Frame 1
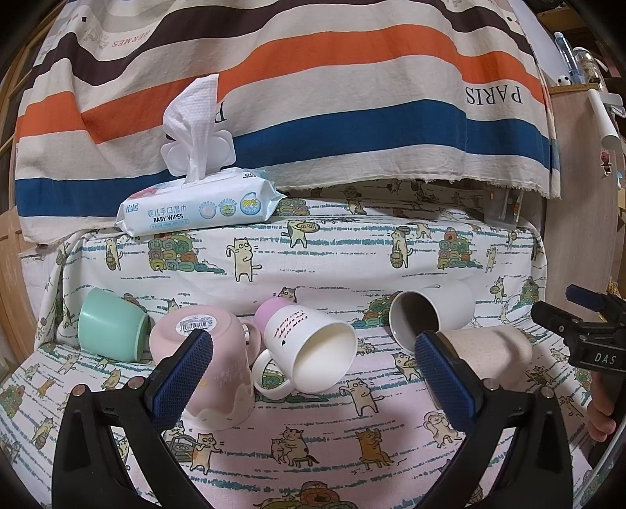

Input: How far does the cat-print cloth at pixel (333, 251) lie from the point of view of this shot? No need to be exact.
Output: Approximately 11 in.
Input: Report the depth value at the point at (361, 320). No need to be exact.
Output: Approximately 13 in.
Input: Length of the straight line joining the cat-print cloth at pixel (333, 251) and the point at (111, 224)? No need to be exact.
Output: Approximately 14 in.
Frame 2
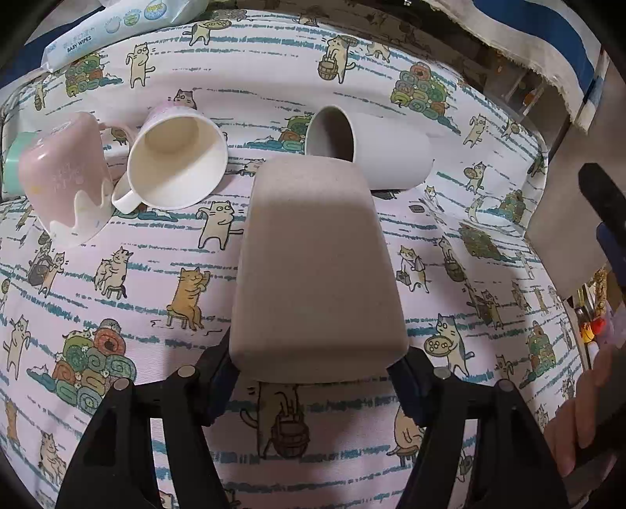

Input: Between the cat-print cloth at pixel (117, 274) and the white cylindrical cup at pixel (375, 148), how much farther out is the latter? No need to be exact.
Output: Approximately 2 in.
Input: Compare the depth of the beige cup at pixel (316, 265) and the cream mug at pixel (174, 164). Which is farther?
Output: The cream mug.
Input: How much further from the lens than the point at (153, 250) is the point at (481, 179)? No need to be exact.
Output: Approximately 5 in.
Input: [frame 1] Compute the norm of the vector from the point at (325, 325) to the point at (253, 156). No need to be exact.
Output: Approximately 10 in.
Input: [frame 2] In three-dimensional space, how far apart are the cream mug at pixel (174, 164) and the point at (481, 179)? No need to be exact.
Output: Approximately 16 in.
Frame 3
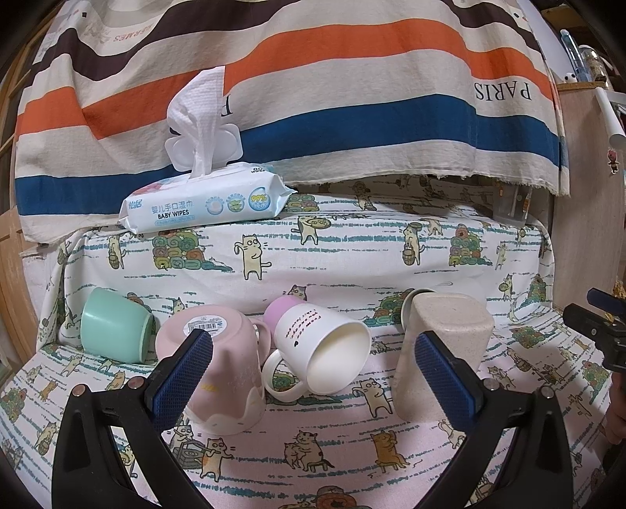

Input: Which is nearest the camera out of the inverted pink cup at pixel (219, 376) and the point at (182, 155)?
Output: The inverted pink cup at pixel (219, 376).
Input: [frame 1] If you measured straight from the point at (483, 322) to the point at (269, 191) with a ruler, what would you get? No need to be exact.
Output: Approximately 17 in.
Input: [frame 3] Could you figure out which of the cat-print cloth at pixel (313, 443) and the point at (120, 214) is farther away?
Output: The point at (120, 214).
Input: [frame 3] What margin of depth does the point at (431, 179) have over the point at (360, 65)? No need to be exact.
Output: Approximately 8 in.
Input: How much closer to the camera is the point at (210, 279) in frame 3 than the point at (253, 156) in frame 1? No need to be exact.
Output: 2 in.
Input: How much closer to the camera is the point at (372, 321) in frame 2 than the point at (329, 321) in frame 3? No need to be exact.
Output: 5 in.
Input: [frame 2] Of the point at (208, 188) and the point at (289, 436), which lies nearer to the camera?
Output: The point at (289, 436).
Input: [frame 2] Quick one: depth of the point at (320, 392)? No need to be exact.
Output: Approximately 5 in.
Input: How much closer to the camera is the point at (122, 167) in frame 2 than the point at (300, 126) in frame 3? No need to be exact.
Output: 5 in.
